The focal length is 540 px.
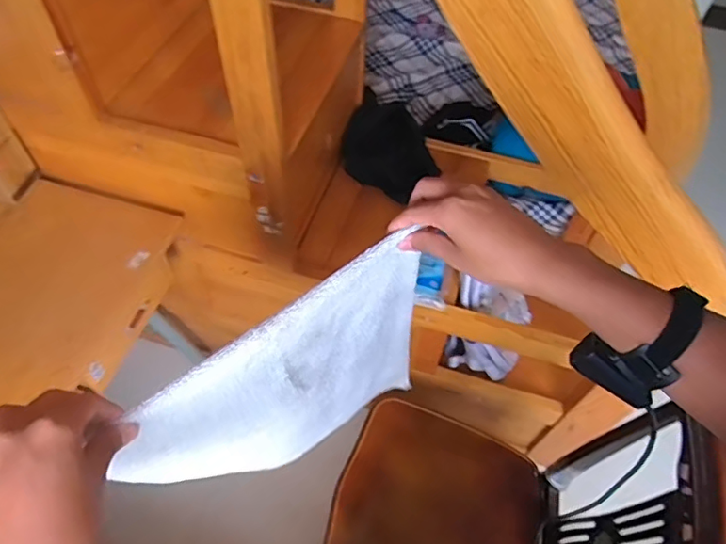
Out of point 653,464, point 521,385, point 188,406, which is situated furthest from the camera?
point 521,385

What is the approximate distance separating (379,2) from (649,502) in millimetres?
1961

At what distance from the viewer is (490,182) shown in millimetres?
1358

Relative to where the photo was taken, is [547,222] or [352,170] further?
[547,222]

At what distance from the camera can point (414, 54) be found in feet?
6.120

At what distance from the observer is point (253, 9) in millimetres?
677

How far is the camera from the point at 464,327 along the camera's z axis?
112.0cm

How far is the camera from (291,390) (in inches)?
21.77

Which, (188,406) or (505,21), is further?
(505,21)

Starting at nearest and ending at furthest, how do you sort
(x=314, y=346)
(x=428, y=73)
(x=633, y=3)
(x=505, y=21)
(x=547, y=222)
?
1. (x=314, y=346)
2. (x=505, y=21)
3. (x=633, y=3)
4. (x=547, y=222)
5. (x=428, y=73)

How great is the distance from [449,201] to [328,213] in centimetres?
79.2

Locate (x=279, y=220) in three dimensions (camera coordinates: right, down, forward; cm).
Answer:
(-15.6, -9.6, 100.7)

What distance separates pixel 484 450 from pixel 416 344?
0.281 metres

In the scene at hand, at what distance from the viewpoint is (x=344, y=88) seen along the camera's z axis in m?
1.258

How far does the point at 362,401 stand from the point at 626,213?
0.442 metres

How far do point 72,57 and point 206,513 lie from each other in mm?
1121

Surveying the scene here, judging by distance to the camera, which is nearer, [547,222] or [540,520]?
[540,520]

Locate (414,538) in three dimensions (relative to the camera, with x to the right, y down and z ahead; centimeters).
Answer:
(9.8, 50.5, 101.9)

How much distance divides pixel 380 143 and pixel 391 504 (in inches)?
31.73

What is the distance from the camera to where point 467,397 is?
53.73 inches

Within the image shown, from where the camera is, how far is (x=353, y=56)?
122.8 cm

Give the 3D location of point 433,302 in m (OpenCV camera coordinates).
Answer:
(0.143, 0.062, 1.086)

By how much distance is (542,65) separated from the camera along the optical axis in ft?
1.988
